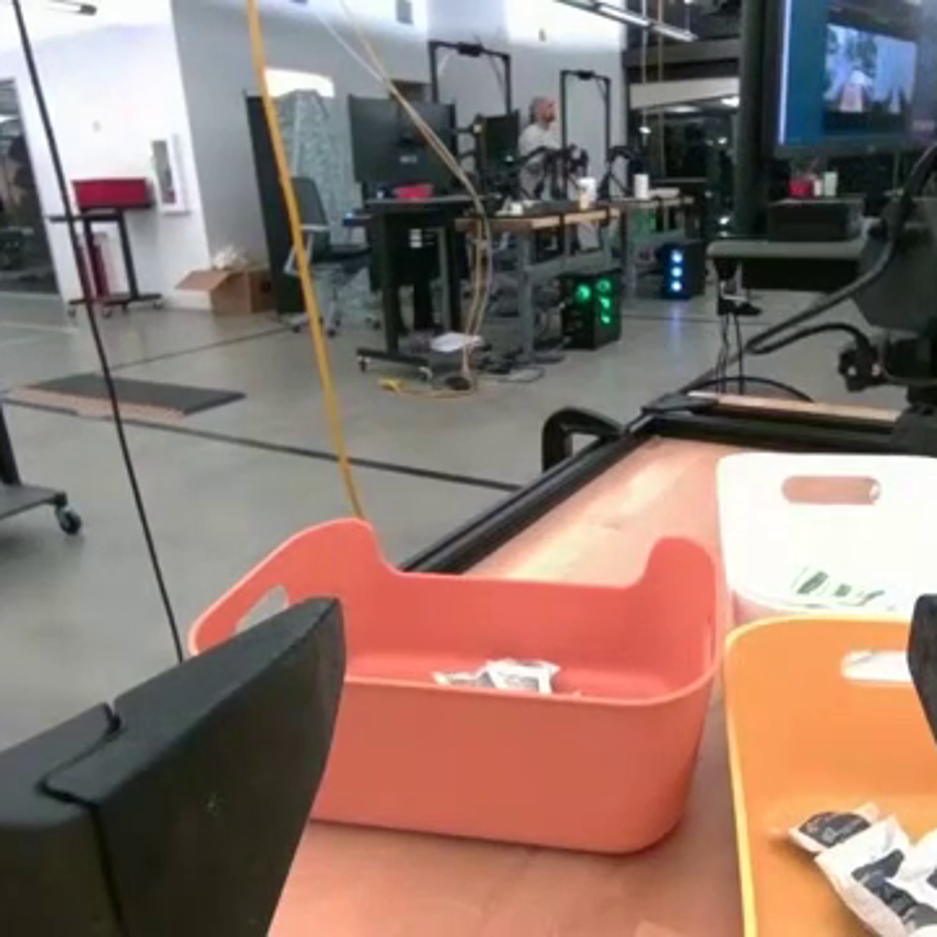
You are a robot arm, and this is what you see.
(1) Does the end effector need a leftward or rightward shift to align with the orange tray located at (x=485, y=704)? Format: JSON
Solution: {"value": "left"}
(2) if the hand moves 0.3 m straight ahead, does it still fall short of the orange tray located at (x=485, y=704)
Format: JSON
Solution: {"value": false}
